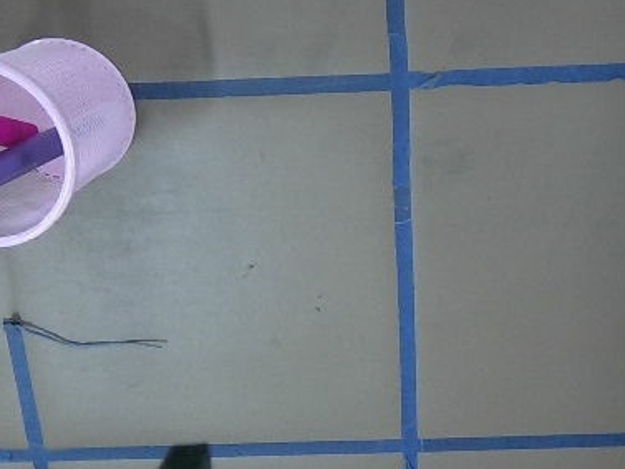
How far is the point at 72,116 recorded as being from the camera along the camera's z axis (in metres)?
0.374

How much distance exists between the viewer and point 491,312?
0.472 m

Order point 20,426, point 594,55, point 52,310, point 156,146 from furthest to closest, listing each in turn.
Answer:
point 20,426, point 52,310, point 156,146, point 594,55

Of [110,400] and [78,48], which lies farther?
[110,400]

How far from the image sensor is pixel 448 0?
1.336 ft

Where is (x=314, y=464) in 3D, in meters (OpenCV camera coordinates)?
(0.002, 0.152, 0.523)

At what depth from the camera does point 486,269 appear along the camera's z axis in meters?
0.462

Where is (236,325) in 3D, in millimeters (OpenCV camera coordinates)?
(-47, 56, 492)

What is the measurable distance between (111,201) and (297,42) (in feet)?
0.484

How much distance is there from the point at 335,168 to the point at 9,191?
176 mm

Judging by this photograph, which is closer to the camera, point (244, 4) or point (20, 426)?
point (244, 4)

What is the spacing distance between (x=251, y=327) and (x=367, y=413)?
95 mm

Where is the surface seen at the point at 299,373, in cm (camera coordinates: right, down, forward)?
(-0.8, 8.8, 50.0)

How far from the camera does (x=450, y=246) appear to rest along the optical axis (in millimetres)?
459

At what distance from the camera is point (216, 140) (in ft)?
1.476

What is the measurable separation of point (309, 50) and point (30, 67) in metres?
0.143

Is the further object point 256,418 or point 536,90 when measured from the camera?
point 256,418

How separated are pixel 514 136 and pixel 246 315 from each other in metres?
0.198

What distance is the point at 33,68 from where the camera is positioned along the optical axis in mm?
374

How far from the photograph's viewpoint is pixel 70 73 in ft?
1.297

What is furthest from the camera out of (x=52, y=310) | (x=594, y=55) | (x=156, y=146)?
(x=52, y=310)

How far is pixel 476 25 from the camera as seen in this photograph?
41.0cm

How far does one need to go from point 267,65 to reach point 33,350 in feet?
0.784
